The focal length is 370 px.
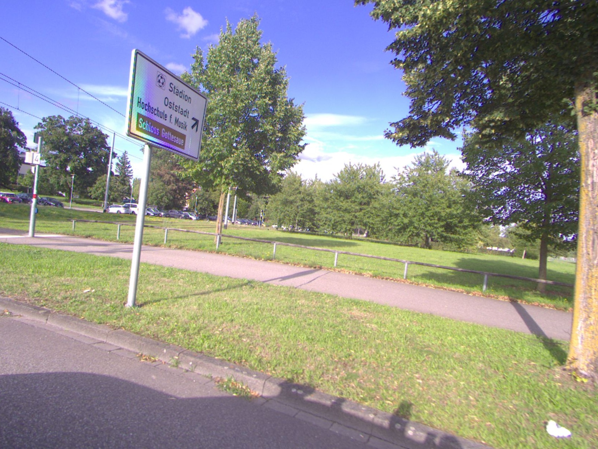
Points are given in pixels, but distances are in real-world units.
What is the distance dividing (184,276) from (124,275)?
1.28 meters

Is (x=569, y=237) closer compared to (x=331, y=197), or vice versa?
(x=569, y=237)

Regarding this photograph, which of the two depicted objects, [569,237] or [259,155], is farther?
[259,155]

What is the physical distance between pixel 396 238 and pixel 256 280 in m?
30.4

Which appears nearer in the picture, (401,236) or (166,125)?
(166,125)

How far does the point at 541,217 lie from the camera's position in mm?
10594

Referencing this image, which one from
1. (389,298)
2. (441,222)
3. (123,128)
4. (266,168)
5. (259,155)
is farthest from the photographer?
(441,222)

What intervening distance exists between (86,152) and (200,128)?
265ft

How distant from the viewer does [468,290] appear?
35.0 ft

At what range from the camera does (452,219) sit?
3473cm

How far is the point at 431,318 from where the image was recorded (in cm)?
686

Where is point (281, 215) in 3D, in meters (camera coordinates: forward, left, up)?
(49.34, 2.36, 1.18)

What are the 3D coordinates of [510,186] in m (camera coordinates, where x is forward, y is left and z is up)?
(11.82, -6.71, 1.14)

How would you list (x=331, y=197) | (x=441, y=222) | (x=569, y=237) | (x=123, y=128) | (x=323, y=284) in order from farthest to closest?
(x=331, y=197)
(x=441, y=222)
(x=569, y=237)
(x=323, y=284)
(x=123, y=128)

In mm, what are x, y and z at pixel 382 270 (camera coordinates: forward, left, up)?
(13127, -2981, -1586)

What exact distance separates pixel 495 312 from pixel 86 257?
9.82 m

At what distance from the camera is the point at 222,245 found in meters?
16.1

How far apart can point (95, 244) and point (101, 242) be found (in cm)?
94

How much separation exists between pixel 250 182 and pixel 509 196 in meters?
9.59

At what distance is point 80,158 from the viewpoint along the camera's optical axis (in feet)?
222

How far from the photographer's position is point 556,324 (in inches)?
307

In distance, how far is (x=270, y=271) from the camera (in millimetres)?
10763

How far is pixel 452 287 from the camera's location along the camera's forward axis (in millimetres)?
10975
